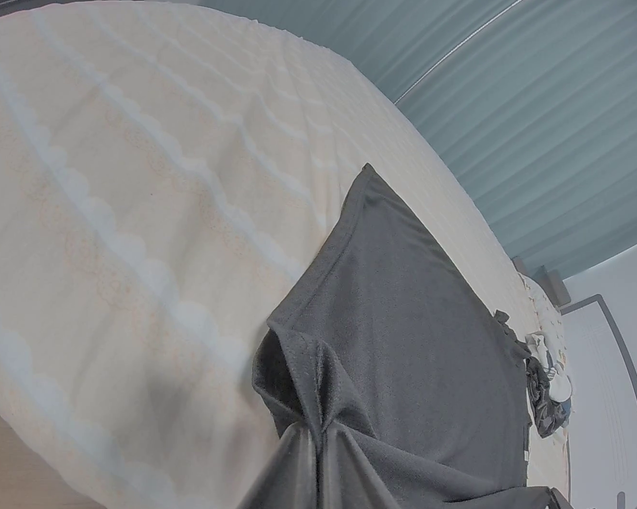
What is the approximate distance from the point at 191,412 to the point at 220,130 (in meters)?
0.219

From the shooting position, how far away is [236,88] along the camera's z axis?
26.9 cm

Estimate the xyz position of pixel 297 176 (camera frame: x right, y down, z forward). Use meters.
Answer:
(-0.020, -0.077, 0.246)

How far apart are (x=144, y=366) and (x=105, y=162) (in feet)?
0.420

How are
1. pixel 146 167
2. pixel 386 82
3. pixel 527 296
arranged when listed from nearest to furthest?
pixel 146 167 < pixel 527 296 < pixel 386 82

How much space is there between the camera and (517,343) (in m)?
0.466

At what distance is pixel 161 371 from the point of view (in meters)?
0.095

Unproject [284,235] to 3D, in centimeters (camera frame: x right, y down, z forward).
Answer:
(-2.6, -1.5, 19.2)

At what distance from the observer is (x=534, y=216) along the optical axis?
4.385 ft

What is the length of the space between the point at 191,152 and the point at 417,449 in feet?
0.955

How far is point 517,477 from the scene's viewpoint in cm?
23.5

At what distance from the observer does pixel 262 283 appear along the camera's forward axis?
0.518 ft

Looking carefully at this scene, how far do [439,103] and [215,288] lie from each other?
5.236ft

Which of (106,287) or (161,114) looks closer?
(106,287)

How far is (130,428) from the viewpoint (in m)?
0.074

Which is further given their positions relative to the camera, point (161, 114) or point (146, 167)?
point (161, 114)

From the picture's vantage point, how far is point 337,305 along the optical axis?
0.597ft

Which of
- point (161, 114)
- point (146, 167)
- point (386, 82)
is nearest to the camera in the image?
point (146, 167)

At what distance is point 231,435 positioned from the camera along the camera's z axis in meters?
0.097

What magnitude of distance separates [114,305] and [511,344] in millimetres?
634

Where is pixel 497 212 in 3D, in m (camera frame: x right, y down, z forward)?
(1.159, -0.309, 1.433)

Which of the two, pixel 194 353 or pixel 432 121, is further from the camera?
pixel 432 121

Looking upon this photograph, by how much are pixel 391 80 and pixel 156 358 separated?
164.0 cm
